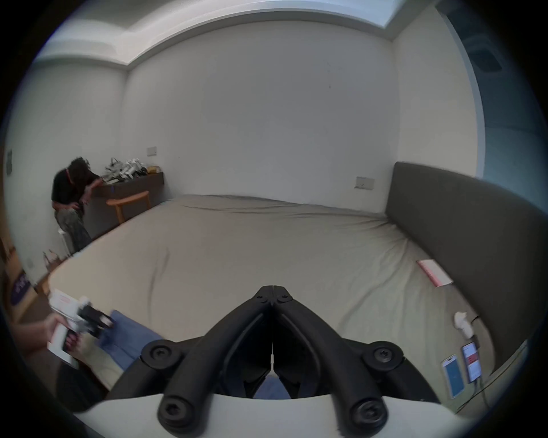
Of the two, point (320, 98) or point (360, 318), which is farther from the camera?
point (320, 98)

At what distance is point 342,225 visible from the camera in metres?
1.011

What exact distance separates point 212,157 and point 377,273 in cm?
149.4

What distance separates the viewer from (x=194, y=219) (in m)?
0.973

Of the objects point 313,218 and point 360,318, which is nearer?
point 360,318

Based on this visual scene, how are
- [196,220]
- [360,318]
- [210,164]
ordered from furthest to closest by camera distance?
[210,164] > [196,220] > [360,318]

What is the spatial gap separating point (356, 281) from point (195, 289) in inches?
22.84

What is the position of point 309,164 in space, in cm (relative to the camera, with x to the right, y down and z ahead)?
(29.2, -44.9, 125.7)

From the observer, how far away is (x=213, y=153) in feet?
4.360

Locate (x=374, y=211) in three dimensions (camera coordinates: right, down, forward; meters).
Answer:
(0.915, -0.071, 1.298)

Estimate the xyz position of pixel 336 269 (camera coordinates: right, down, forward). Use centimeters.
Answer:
(25.3, 20.4, 60.4)

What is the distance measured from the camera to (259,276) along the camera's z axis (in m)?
0.558

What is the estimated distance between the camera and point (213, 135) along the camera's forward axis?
1267mm

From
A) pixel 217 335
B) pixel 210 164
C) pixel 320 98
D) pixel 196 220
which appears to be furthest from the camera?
pixel 210 164

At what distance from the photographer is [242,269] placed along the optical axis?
1.939 ft

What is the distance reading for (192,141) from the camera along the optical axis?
51.44 inches

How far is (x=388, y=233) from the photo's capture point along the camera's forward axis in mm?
923

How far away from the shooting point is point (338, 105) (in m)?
1.033

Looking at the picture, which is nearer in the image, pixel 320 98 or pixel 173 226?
pixel 173 226

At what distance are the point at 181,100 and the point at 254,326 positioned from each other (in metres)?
1.883

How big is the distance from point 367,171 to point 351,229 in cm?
60.5

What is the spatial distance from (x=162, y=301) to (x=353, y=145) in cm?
152.7

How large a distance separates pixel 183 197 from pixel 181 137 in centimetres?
60.3
